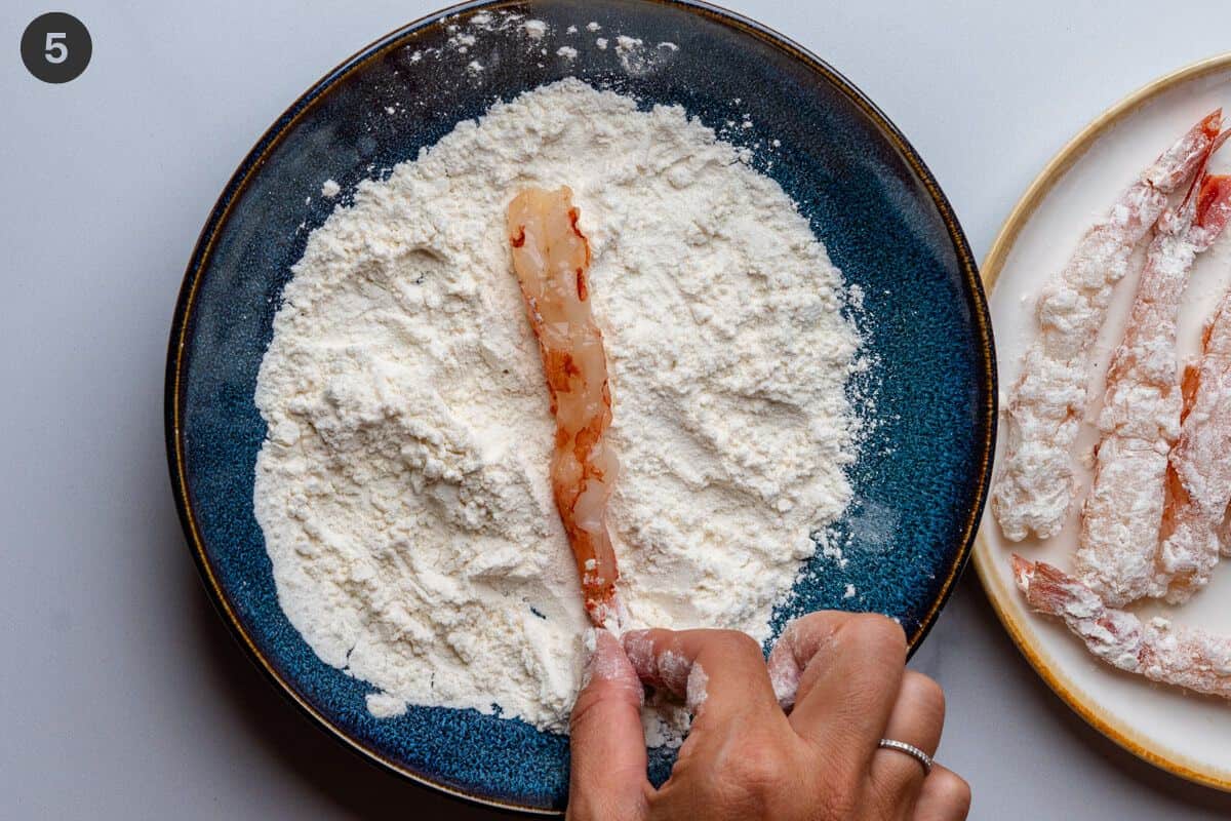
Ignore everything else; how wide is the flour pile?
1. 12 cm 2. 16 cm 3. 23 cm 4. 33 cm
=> 2
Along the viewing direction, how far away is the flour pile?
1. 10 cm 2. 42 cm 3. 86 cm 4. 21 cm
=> 2
